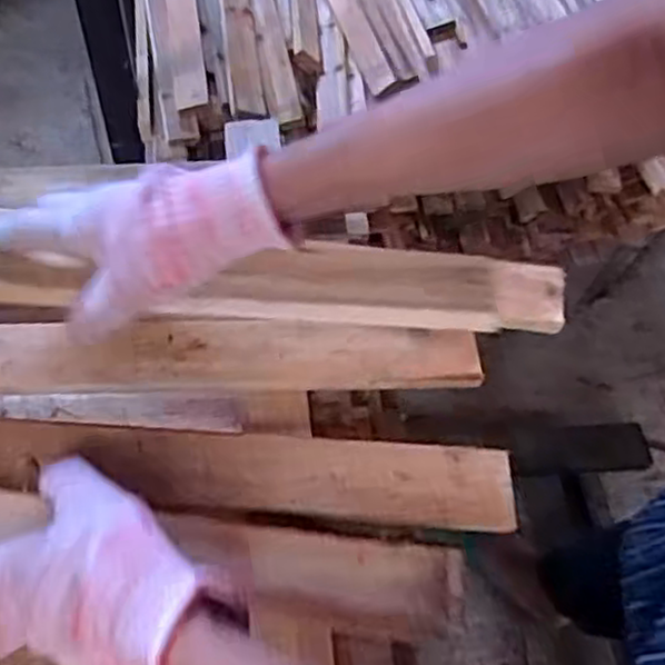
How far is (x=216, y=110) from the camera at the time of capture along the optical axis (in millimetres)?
978

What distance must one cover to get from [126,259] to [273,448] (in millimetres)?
150

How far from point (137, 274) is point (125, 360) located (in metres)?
0.111

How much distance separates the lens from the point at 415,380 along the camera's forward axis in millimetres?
522

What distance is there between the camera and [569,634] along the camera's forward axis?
4.031 ft

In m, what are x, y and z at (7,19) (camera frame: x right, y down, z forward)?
(-0.709, -0.676, 1.591)

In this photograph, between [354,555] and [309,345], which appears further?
[309,345]

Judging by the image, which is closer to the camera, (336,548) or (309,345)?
(336,548)

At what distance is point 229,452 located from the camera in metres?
0.488

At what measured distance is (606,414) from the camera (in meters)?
1.398

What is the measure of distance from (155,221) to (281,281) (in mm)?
80

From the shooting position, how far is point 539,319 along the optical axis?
0.519 metres

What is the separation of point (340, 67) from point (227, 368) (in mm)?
640

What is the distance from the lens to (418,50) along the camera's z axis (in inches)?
40.06

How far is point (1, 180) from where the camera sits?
0.594 meters

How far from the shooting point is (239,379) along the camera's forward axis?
1.675 ft

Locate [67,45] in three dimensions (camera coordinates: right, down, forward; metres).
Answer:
(-0.572, -0.615, 1.600)

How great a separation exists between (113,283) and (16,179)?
9.83 inches

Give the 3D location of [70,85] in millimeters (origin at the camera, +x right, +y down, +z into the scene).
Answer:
(-538, -504, 1538)

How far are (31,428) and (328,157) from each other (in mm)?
239
